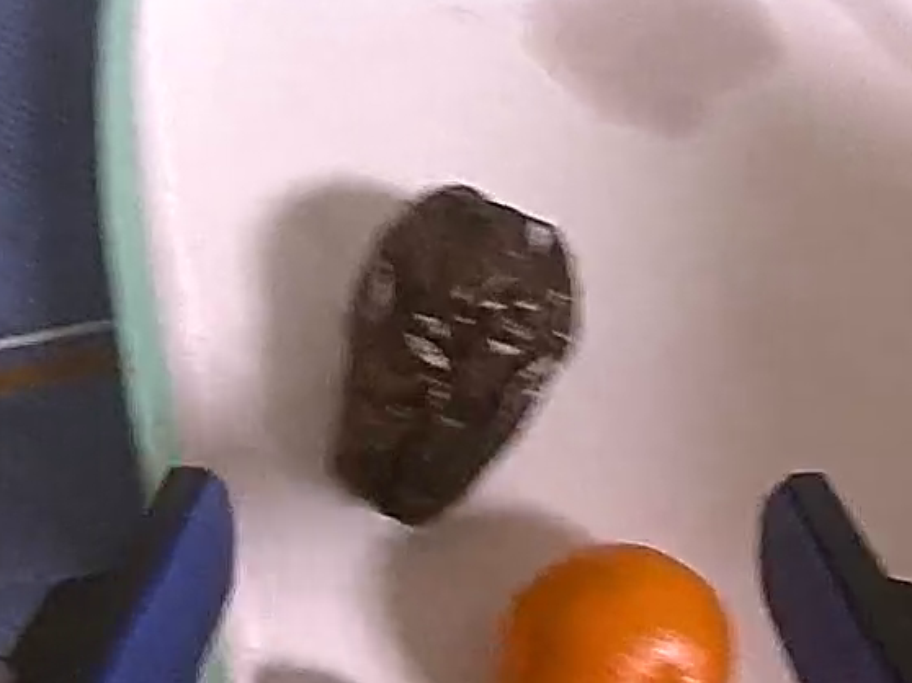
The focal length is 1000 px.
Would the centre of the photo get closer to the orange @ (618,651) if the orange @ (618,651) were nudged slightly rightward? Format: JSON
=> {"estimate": "no"}
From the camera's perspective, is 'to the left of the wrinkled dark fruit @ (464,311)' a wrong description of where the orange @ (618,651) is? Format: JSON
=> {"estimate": "yes"}
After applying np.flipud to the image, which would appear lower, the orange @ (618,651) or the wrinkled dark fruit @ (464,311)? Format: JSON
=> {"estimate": "the wrinkled dark fruit"}
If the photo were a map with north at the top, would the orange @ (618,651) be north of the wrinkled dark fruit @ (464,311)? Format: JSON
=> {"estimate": "no"}
